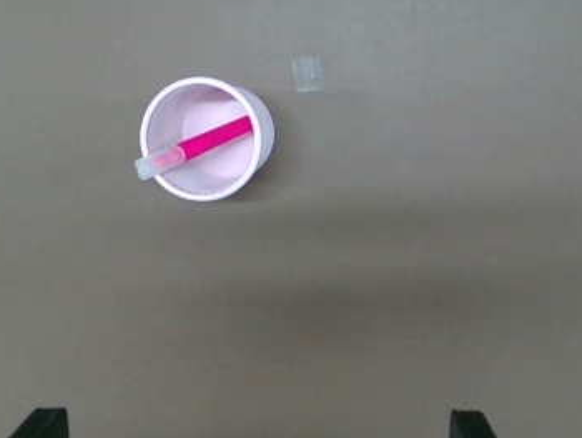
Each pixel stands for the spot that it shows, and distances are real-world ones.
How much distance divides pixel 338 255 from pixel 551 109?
0.219 m

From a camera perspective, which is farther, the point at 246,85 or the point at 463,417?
the point at 246,85

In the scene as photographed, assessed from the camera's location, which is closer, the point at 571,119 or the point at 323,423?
the point at 571,119

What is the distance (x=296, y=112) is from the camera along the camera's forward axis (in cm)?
55.2

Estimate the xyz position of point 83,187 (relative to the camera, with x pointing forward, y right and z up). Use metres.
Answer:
(0.585, -0.187, 0.029)

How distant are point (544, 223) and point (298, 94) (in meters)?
0.238

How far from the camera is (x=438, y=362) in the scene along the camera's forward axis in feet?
1.906

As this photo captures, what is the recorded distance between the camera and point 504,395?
58.0 centimetres

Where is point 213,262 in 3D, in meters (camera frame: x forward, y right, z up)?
(0.586, -0.069, -0.038)

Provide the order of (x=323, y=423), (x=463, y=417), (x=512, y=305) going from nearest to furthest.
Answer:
(x=463, y=417)
(x=512, y=305)
(x=323, y=423)

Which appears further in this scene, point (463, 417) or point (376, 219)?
point (376, 219)

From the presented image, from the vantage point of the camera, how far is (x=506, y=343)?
57.1 centimetres

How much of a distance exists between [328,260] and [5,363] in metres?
0.325

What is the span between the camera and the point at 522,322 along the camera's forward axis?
566mm

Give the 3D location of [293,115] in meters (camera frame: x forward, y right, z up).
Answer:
(0.553, 0.002, 0.089)

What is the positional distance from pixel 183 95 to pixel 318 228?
0.166 meters

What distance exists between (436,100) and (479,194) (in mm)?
88

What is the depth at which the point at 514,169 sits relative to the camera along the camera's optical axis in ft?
1.778

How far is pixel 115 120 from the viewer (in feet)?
1.870

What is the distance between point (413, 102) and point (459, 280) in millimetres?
160

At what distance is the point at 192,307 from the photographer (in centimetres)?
59.6

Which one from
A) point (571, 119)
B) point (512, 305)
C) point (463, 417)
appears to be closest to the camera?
point (463, 417)

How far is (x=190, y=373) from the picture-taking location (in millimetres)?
608
